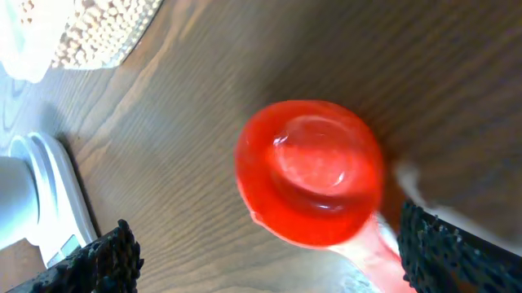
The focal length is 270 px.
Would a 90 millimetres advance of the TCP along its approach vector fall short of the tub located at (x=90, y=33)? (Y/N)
Y
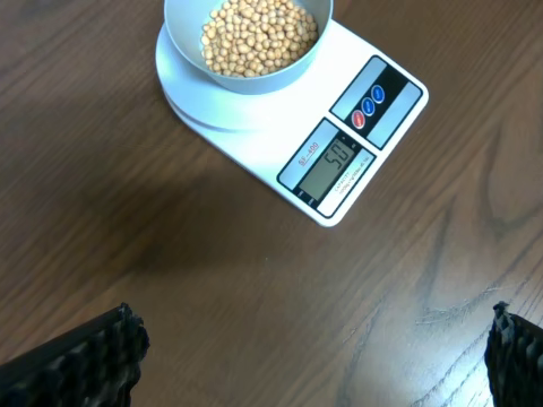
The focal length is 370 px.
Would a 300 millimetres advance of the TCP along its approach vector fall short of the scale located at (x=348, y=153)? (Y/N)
N
